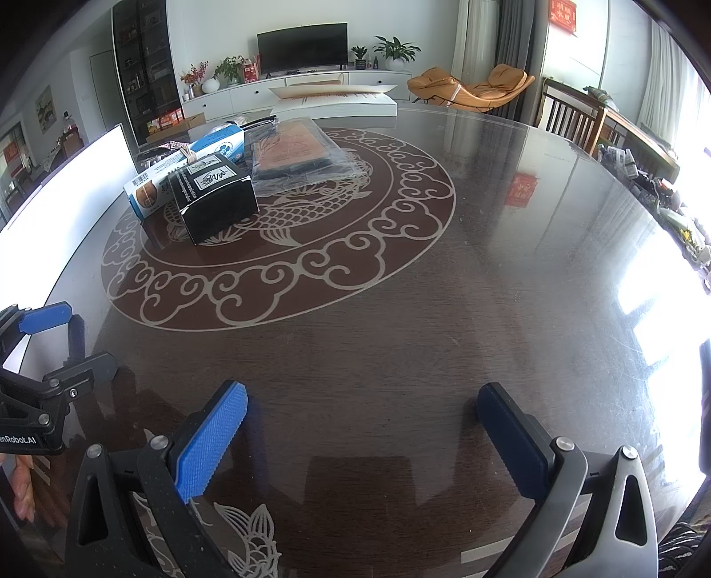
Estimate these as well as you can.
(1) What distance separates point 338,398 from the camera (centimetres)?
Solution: Approximately 11.5 cm.
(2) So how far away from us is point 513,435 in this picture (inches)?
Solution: Approximately 3.0 in.
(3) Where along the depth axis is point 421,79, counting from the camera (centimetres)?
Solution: Approximately 153.2 cm.
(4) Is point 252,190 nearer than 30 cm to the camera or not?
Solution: Yes.
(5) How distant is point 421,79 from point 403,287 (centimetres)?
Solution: Approximately 226.1 cm.
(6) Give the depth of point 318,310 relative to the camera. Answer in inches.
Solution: Approximately 5.6 in.
